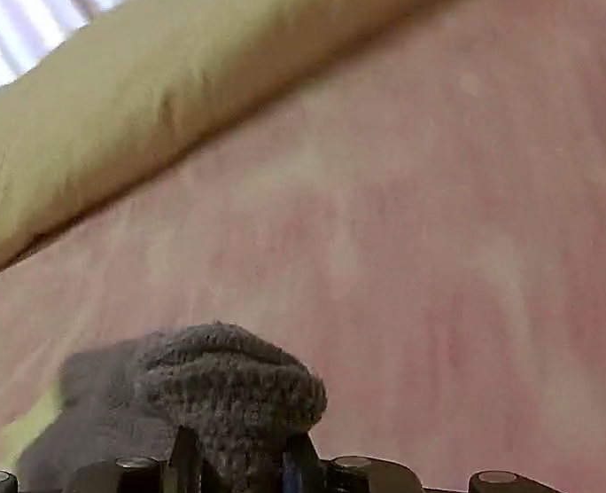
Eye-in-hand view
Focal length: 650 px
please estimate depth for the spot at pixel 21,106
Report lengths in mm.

777

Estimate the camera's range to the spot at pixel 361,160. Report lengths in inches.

17.8

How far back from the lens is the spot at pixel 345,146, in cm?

48.2

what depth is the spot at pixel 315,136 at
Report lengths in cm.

52.5

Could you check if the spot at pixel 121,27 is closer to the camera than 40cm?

Nope.

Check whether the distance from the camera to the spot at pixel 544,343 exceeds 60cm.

Nope.

